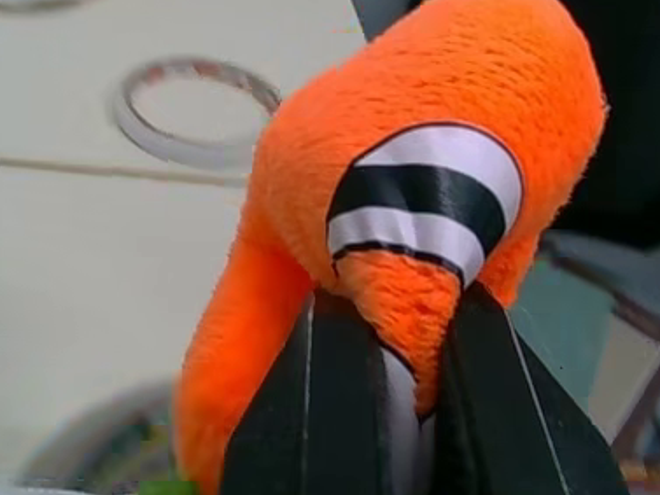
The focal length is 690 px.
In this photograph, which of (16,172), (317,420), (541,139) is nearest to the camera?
(317,420)

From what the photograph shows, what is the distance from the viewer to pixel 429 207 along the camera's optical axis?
7.3 cm

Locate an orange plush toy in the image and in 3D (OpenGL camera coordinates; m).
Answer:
(426,193), at (0.010, 0.006, -0.073)

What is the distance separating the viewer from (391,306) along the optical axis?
0.072m

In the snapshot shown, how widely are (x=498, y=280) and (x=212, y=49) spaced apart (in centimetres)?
38.6

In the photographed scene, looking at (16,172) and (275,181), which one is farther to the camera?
(16,172)

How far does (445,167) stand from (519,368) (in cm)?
2.2

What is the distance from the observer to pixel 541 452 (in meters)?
0.063

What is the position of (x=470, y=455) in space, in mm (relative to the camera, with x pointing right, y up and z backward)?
(13, -19, -63)

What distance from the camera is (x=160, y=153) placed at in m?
0.347

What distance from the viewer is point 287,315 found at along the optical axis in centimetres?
9.7

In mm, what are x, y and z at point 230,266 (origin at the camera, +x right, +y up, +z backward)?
(-16, -3, -109)

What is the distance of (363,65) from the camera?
0.086 meters

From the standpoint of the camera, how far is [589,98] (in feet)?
0.293

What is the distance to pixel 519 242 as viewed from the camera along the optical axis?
95 millimetres

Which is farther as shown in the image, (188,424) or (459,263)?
(188,424)

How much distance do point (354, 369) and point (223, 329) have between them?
40 mm

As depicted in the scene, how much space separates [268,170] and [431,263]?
0.028 m
